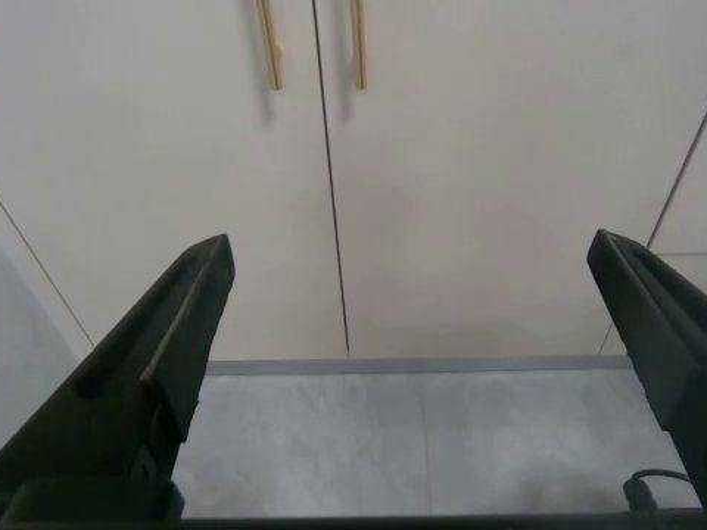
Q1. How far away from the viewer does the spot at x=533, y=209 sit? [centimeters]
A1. Approximately 47.5 cm

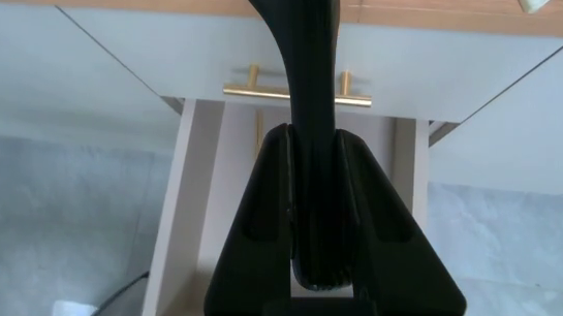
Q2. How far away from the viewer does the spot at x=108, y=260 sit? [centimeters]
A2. Approximately 93.1 cm

